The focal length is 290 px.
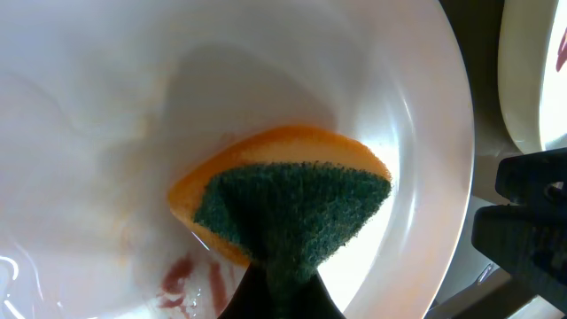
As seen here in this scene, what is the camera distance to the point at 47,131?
0.060 metres

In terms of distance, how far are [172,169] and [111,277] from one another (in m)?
0.035

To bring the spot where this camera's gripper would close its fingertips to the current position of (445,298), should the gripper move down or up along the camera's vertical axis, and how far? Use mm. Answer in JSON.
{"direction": "down", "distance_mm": 50}

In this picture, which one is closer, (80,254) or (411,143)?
(80,254)

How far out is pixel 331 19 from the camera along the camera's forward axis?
7.7 centimetres

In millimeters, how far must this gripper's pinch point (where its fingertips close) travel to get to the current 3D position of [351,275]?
38

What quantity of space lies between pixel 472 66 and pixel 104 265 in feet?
0.470

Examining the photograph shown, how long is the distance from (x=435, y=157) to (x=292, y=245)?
70 millimetres

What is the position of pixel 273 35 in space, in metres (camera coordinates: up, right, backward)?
(0.031, -0.003, -0.071)

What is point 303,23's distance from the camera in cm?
7.3

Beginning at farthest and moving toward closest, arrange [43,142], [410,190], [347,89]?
[410,190], [347,89], [43,142]

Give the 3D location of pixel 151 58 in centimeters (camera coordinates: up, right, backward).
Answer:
(2.2, -2.9, -6.3)

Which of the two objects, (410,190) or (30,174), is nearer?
(30,174)

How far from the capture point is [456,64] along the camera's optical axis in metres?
0.097

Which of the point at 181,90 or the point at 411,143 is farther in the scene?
the point at 411,143

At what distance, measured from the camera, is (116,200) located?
6.9 centimetres

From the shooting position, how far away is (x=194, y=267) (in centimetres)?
8.4

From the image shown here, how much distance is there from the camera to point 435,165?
108 millimetres

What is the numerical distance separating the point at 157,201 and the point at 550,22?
13.4 cm

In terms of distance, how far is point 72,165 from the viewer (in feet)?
0.211

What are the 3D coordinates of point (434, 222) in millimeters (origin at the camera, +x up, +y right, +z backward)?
(-25, 60, -115)

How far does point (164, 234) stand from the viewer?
0.252ft

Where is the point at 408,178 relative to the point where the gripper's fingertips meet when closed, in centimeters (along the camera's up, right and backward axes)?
(2.7, 4.9, -1.5)

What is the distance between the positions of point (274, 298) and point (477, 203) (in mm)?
138

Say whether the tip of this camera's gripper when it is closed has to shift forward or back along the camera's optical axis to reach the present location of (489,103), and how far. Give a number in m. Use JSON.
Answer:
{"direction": "forward", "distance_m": 0.031}

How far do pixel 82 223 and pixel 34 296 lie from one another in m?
0.022

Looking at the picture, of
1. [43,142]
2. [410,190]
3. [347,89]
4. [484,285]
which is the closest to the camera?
[43,142]
